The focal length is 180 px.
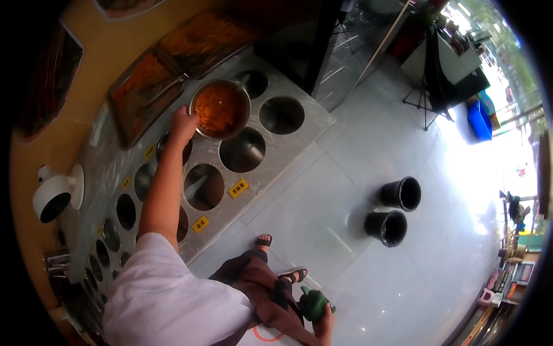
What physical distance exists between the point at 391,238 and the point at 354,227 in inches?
12.79

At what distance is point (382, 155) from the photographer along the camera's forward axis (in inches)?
51.84

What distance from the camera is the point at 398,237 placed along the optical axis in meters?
0.991

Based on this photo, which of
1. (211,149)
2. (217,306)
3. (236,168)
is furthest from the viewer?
(236,168)

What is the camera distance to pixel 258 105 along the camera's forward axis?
0.562 meters

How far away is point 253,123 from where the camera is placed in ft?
1.802

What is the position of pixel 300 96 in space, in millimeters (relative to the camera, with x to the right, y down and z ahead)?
(68, -265, 562)

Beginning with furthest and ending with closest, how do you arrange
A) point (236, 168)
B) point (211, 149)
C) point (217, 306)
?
point (236, 168), point (211, 149), point (217, 306)

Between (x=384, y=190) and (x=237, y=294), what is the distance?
1.345 meters

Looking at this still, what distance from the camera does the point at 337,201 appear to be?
4.133ft

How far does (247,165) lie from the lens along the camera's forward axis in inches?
30.76

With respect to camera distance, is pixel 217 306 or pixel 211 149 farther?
pixel 211 149

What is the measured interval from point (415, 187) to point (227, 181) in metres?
1.264

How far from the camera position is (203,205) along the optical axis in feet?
2.119

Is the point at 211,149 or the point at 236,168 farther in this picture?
the point at 236,168

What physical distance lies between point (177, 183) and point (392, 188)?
52.46 inches

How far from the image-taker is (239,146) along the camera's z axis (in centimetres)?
76.0

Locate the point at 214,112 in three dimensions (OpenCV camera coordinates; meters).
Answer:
(-0.185, -0.175, 0.460)

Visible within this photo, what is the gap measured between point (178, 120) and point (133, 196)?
379mm

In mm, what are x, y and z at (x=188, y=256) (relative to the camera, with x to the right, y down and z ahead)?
(-294, 262, 467)

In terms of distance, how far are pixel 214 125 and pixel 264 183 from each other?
0.738 feet

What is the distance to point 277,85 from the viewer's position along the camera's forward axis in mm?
569
